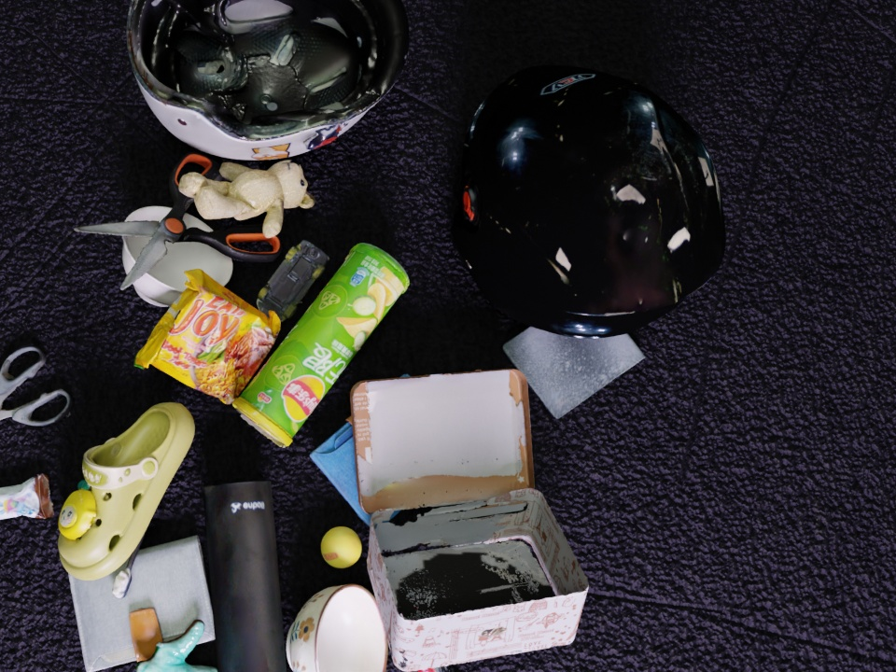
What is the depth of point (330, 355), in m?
0.83
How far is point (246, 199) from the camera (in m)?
0.84
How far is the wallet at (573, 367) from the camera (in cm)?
90.2
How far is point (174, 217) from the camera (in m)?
0.86
